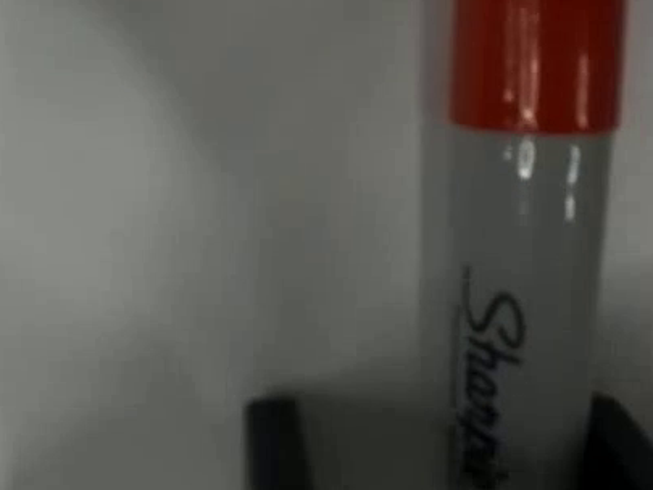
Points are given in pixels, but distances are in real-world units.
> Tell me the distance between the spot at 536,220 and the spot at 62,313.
roughly 2.6 in
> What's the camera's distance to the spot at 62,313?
roughly 6.4 in
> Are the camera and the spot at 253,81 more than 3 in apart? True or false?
true
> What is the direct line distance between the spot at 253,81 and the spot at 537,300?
roughly 1.8 in
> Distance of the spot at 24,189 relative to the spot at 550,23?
roughly 2.8 in
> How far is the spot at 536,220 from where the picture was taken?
roughly 5.9 in
